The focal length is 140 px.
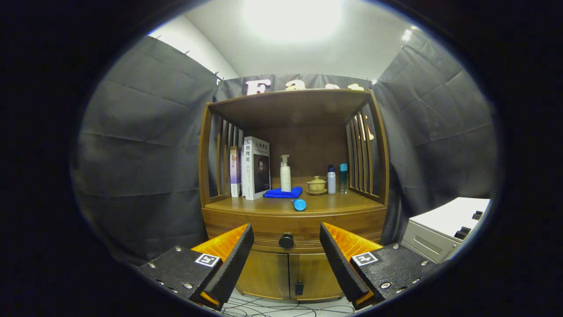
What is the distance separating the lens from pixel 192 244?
750mm

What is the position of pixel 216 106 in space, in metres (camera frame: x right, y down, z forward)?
(-0.242, -0.231, 0.426)

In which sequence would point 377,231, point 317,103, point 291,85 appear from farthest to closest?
point 291,85 → point 317,103 → point 377,231

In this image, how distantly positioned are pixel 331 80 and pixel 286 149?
3.692 ft

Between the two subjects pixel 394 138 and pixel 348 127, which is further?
pixel 394 138

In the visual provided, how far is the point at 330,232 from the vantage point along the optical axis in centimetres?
12.1

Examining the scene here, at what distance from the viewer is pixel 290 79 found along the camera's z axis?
122.5cm

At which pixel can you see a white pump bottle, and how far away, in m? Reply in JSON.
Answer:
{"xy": [286, 173], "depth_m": 0.612}

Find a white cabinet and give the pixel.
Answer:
[444, 231]

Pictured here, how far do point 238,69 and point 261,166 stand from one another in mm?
2395

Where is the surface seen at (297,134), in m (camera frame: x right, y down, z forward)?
(0.063, -0.177, 0.729)

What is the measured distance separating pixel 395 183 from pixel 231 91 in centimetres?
188.2

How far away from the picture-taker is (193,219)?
83.4cm

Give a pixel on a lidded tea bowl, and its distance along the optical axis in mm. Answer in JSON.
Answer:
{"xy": [316, 185], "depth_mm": 567}

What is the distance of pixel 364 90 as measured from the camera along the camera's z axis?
34.4cm

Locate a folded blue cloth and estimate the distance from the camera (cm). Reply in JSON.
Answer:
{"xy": [283, 193], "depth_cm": 55.5}

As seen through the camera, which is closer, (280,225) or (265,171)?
(280,225)

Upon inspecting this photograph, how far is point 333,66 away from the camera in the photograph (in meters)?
1.637

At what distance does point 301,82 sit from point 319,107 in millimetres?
991

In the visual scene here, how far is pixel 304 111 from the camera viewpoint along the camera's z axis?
51.6cm

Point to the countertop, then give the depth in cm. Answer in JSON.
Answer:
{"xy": [343, 203], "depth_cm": 40.6}

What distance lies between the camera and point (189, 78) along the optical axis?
2.815 ft

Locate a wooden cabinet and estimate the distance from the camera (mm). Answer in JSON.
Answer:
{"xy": [292, 220], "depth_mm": 343}
